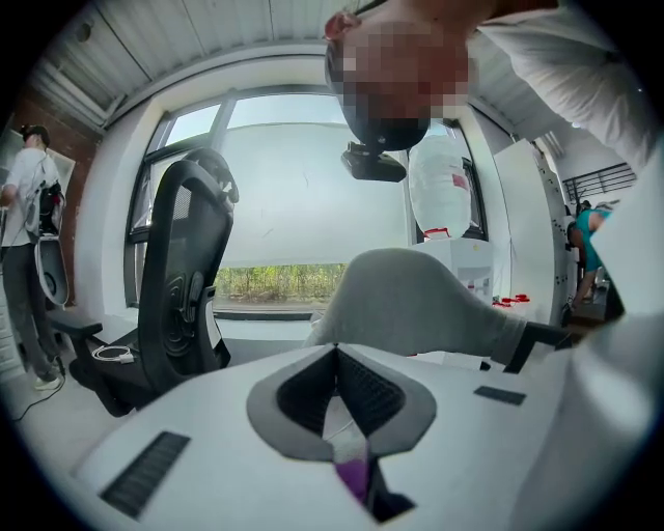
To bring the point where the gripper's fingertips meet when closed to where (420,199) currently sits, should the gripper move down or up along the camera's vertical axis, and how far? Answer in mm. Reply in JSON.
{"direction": "up", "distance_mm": 342}

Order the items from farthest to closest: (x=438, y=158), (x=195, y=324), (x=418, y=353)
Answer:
(x=438, y=158)
(x=195, y=324)
(x=418, y=353)

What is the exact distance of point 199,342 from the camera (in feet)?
1.164

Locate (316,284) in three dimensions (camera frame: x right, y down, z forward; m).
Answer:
(-0.106, 0.135, 1.125)

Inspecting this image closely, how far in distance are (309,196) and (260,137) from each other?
2.444 ft

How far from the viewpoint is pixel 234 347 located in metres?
0.717

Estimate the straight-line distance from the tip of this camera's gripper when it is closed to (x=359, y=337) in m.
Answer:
0.215

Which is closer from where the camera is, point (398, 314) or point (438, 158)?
point (398, 314)

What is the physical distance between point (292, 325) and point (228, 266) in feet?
2.111

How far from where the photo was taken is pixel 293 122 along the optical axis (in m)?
1.074

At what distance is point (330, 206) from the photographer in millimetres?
1110

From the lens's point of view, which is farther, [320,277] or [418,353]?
[320,277]

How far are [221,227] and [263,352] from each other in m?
0.659

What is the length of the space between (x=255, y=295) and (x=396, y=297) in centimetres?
104.1

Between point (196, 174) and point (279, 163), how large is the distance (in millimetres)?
999

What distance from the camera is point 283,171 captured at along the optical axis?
107.5 cm

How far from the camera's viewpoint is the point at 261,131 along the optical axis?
105.0 centimetres

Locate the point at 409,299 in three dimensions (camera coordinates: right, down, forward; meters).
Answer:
(0.184, 0.078, 0.343)

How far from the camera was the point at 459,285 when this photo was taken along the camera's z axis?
329mm

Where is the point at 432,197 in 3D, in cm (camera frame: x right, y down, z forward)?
(41.1, -28.1, 54.3)

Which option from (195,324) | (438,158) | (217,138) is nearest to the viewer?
(195,324)

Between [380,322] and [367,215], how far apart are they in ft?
3.207

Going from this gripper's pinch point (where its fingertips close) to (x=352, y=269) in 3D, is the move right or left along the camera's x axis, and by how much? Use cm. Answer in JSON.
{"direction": "right", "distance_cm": 3.8}

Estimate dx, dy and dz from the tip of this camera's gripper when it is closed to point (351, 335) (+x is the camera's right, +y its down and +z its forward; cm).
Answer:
(3.0, 8.1, 17.5)

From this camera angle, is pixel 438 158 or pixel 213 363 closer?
pixel 213 363

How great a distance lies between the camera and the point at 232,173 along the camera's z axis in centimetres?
103.8

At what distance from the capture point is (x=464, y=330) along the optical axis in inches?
11.66
